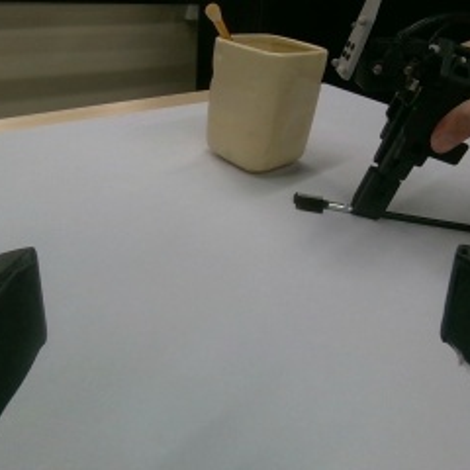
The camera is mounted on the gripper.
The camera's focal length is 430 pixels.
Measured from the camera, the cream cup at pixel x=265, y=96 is 0.360 m away.
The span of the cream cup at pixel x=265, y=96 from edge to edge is 0.099 m.
